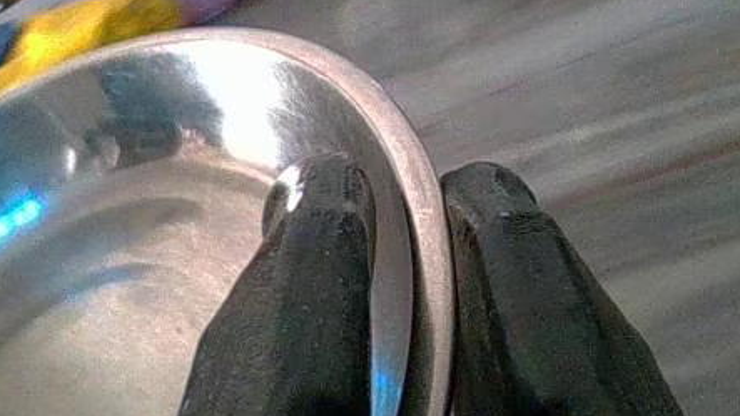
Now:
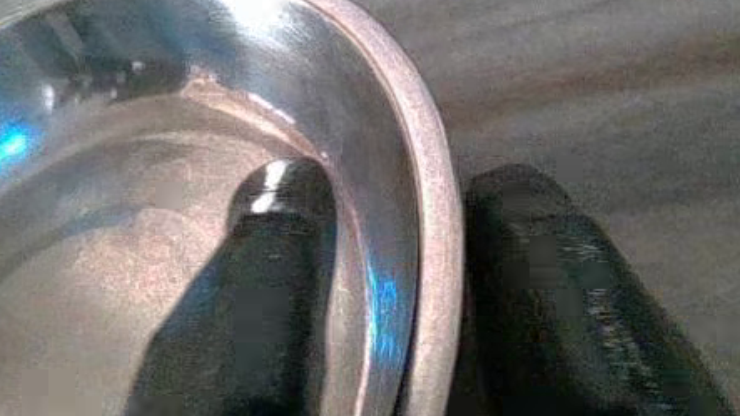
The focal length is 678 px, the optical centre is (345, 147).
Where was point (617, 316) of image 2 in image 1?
on the gripper
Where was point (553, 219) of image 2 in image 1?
on the gripper
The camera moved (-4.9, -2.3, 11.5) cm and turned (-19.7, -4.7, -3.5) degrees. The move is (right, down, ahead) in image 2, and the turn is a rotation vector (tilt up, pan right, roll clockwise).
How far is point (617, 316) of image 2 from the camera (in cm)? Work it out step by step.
Same point in image 1: it moves with the camera, so can't triangulate
Depth ≈ 6.7 cm
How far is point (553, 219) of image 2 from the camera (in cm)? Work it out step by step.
Same point in image 1: it moves with the camera, so can't triangulate
Depth ≈ 8.3 cm
